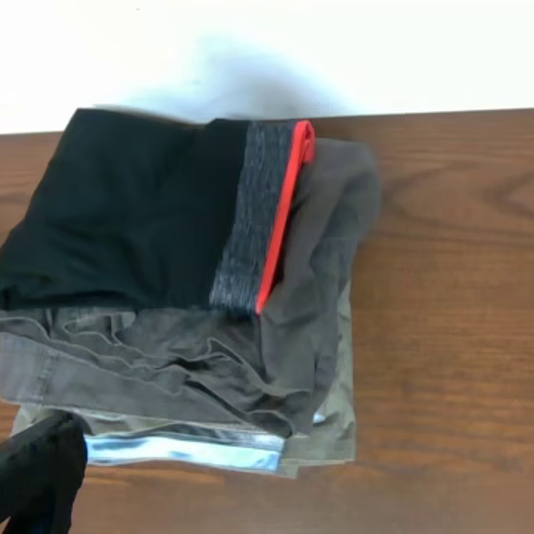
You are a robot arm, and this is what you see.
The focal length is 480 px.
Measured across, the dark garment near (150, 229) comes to 8 inches.
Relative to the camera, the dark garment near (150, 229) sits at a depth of 15 inches.
